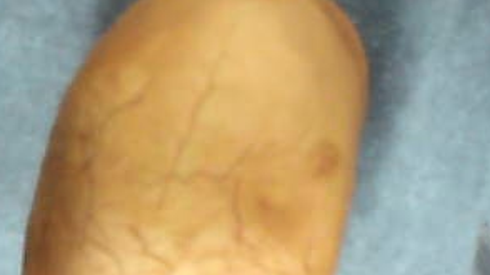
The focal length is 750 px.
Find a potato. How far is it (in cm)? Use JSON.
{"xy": [197, 182], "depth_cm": 11.3}
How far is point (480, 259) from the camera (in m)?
0.134
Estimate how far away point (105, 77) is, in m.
0.121
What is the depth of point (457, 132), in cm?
16.4
